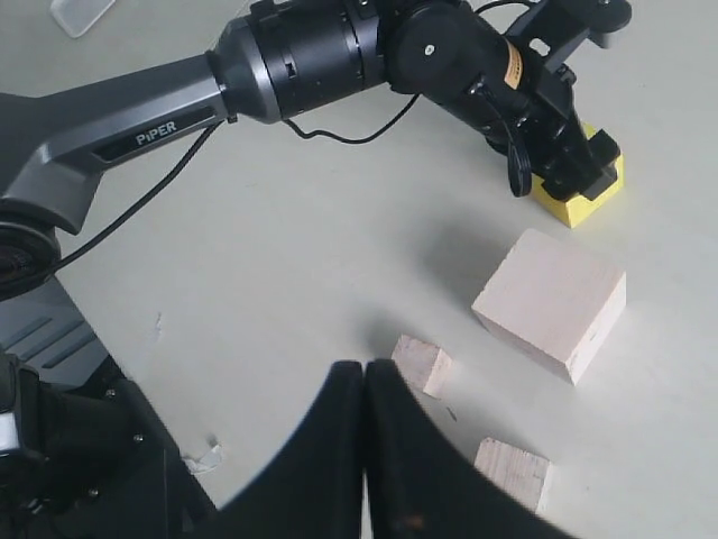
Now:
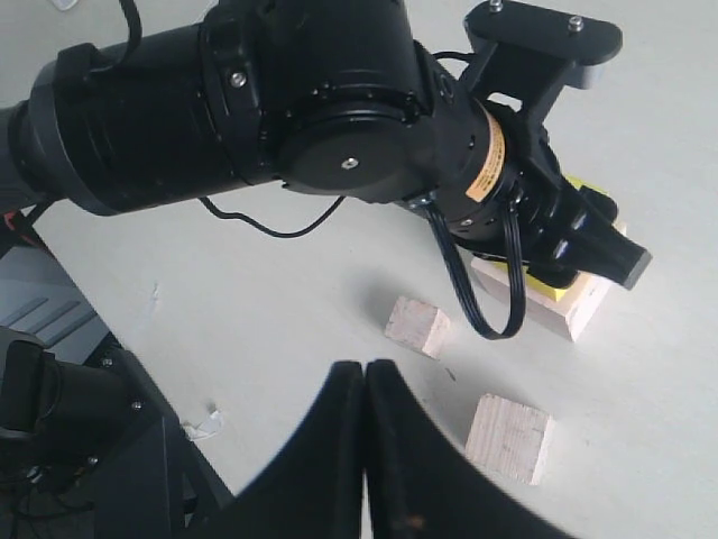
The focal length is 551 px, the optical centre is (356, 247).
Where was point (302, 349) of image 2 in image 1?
[304, 384]
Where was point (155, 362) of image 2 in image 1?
[157, 393]
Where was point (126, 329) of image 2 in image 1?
[130, 360]
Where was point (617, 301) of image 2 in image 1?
[617, 344]
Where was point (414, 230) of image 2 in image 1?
[417, 268]
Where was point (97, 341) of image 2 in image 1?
[96, 365]
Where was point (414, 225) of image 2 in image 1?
[417, 262]
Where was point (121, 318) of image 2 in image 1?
[125, 347]
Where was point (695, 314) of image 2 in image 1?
[694, 362]
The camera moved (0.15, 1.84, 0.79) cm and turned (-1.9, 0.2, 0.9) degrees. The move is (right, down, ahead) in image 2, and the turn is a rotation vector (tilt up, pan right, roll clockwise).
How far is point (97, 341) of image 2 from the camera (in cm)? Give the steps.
Same point in image 1: (96, 365)
Lens distortion: small
Corrected for the turn = (96, 365) rotated by (1.9, -0.2, -0.9) degrees = (97, 350)
Shift in y = 350 - 341 = 9 px, too small to triangulate
Estimated depth ~ 142.5 cm
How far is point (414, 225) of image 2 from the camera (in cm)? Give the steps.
Same point in image 1: (417, 262)
Lens distortion: small
Corrected for the turn = (417, 262) rotated by (1.9, -0.2, -0.9) degrees = (415, 243)
Shift in y = 243 - 225 = 18 px
Pixels from centre = 243 - 247 = -4 px
Depth = (focal length * move down - pixels from centre * move ahead) / shift = (551 * 1.84 - (-4) * 0.79) / 18 = (1013.84 - (-3.16)) / 18 = 1017 / 18 = 56.5 cm
